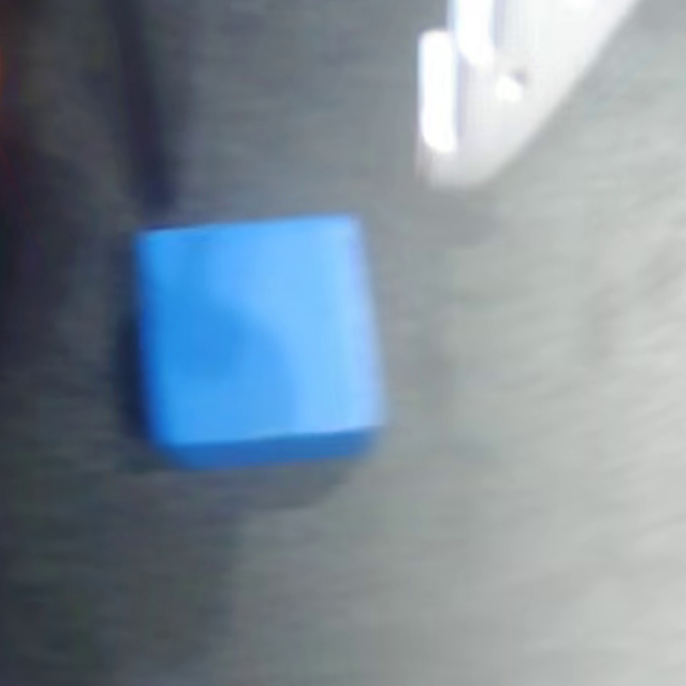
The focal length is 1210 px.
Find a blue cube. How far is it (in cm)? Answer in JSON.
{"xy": [261, 354], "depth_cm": 17.3}
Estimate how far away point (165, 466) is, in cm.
19.6
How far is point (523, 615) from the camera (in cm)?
19.0
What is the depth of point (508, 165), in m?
0.211
